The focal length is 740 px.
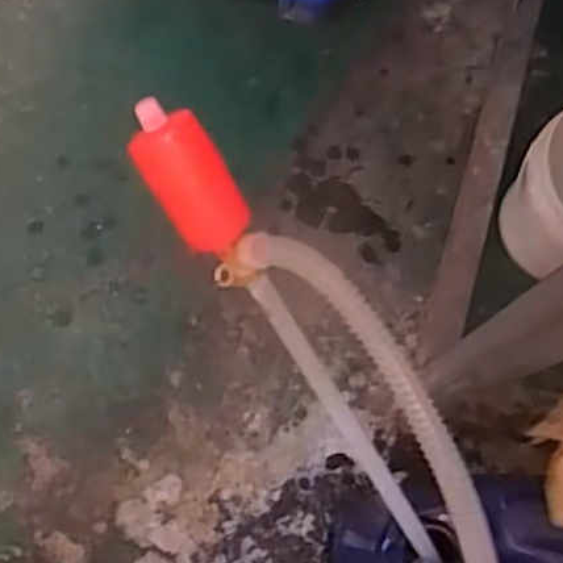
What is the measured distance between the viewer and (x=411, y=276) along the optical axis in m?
1.08

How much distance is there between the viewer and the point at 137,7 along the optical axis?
118.3 centimetres

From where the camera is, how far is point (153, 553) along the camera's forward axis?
3.198 ft

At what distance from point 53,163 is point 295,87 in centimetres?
39.5

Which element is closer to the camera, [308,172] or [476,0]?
[308,172]

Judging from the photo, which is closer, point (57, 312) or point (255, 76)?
point (57, 312)

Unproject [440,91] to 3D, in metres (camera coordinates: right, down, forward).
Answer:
(0.252, -0.303, 1.175)

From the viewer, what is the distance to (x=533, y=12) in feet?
3.54

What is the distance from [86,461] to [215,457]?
0.572 ft

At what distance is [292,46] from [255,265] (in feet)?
2.63

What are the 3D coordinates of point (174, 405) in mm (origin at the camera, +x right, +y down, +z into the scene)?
(-149, 172, 1025)

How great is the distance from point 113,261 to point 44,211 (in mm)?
133

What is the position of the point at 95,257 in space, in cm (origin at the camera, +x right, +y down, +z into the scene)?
(-27.3, -3.6, 107.2)

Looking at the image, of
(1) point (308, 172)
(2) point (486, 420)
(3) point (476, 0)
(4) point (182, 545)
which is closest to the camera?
(2) point (486, 420)

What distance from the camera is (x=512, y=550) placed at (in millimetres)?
673

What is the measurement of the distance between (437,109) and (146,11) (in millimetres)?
494

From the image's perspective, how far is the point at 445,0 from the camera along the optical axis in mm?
1233

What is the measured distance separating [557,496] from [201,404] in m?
0.74

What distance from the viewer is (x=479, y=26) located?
1.20 m

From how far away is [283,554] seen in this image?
977 millimetres

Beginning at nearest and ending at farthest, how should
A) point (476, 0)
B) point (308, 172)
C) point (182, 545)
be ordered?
point (182, 545), point (308, 172), point (476, 0)

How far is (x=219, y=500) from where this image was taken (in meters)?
0.99

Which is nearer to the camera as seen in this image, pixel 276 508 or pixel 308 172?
pixel 276 508
